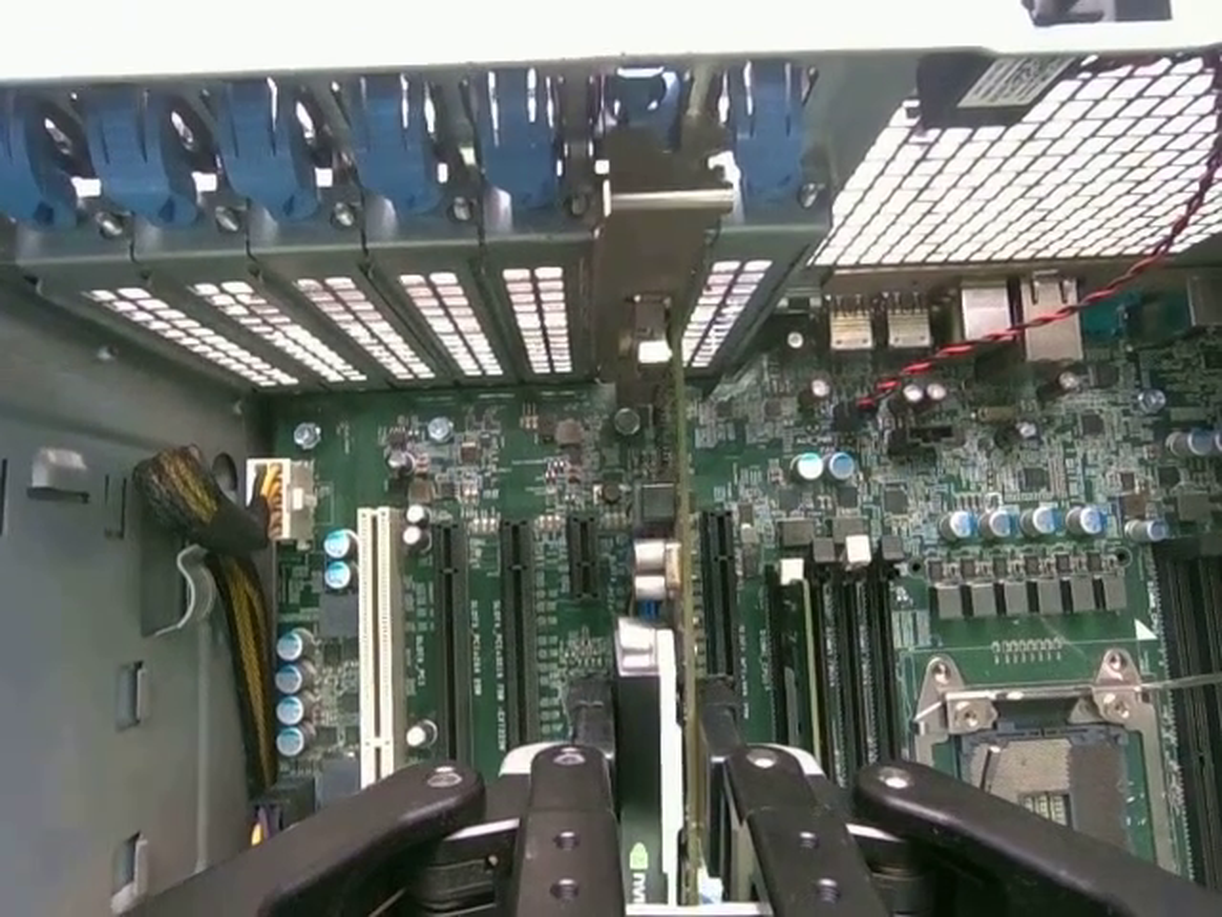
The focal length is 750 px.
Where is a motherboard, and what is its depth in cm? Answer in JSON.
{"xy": [936, 574], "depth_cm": 23.3}
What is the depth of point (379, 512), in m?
0.219
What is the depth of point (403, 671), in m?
0.223
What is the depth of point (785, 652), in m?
0.226
